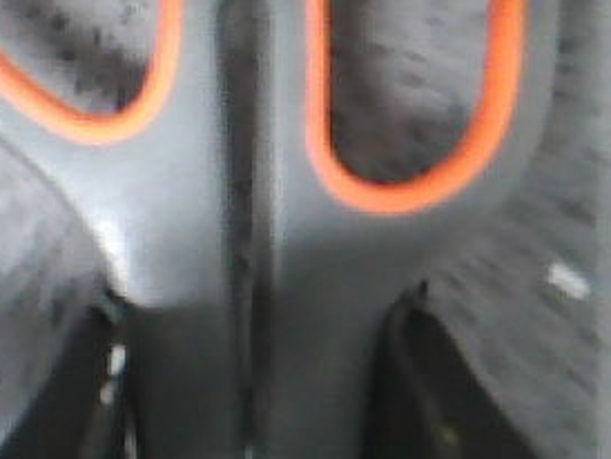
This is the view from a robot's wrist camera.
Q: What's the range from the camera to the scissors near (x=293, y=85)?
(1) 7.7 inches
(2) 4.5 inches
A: 2
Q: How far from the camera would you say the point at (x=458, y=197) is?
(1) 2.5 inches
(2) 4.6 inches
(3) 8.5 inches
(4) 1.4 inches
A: 2
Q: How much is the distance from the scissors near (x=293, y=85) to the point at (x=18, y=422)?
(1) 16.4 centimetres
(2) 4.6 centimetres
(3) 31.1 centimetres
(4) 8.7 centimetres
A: 2
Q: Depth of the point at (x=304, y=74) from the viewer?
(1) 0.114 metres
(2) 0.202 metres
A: 1
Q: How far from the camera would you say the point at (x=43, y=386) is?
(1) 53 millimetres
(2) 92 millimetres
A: 2
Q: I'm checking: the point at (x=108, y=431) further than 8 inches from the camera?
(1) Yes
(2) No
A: 2
